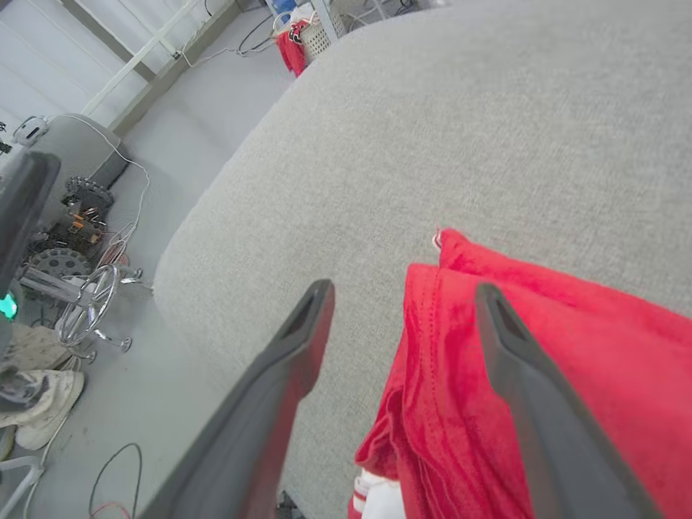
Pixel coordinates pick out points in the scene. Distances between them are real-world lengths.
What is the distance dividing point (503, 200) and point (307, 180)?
0.199 m

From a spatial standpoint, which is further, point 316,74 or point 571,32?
point 316,74

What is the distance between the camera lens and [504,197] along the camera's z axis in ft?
0.697

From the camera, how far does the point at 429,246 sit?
0.753 ft

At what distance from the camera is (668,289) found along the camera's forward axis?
0.463ft

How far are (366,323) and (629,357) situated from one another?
0.148 meters

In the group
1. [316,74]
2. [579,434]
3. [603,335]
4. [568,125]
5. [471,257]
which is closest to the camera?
[579,434]

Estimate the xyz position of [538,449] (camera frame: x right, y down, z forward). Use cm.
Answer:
(3.5, 3.5, 6.1)

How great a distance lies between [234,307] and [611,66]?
1.155ft

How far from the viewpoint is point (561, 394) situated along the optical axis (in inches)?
2.49

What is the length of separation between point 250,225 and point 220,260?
0.047 m

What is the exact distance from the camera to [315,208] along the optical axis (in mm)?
323

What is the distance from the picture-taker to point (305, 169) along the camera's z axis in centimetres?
36.4

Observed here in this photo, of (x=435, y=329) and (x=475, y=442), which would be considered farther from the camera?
(x=435, y=329)

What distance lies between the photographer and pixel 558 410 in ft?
0.202

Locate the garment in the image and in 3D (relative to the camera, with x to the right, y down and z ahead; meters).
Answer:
(651,375), at (0.117, 0.045, 0.121)

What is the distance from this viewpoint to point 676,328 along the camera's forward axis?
0.130 m

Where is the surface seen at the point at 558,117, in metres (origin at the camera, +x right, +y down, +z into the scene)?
(0.142, -0.096, 0.218)
